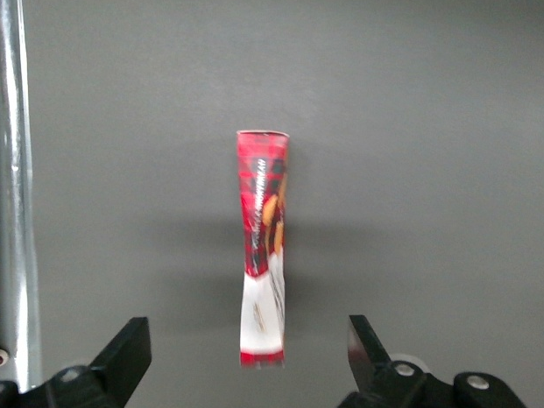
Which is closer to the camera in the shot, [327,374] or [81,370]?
[81,370]

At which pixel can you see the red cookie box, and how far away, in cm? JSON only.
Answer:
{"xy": [264, 232], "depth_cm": 29.0}

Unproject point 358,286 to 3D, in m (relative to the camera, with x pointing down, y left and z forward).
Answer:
(0.100, -0.105, 0.408)

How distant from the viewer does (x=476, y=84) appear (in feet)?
1.23

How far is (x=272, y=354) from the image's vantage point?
11.95 inches

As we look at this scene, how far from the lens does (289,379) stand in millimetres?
426

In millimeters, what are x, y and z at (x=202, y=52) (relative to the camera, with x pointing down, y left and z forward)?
(-162, 74, 366)

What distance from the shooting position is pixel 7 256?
0.39 m

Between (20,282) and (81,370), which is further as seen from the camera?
(20,282)

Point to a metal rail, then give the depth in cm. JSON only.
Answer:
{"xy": [11, 189], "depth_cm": 37.9}

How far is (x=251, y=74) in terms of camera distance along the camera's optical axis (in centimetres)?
37.0

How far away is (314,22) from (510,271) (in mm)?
370

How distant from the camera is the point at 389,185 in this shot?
39.0 centimetres

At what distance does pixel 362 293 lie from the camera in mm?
409

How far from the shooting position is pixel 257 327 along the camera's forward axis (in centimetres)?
30.3

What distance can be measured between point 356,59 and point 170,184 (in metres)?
0.25

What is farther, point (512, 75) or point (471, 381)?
point (512, 75)

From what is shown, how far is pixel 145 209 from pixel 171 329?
151 mm

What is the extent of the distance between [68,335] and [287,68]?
41.0 centimetres
